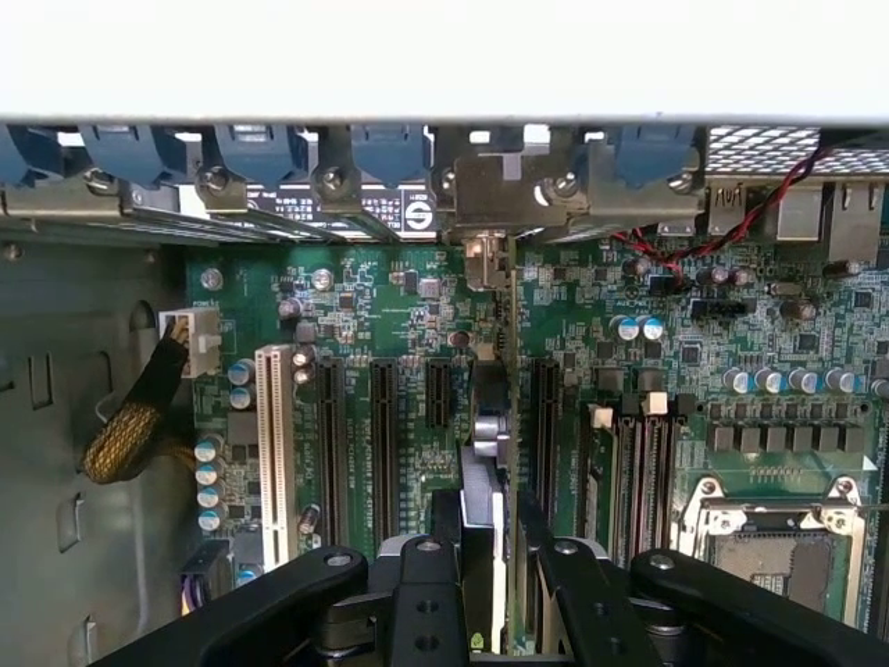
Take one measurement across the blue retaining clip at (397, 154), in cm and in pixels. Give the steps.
Real span ~ 1.2 cm
Opposite edges: (353, 154), (429, 154)
Span in the image = 429 - 353 = 76 px
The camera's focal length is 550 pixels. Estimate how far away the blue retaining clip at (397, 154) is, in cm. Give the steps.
Depth = focal length * real span / span in the image = 550 * 1.2 / 76 = 8.7 cm
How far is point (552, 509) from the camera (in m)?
0.216
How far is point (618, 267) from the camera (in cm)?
20.6
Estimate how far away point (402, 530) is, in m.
0.219
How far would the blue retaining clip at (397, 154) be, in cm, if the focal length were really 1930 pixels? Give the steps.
Depth = focal length * real span / span in the image = 1930 * 1.2 / 76 = 30.5 cm
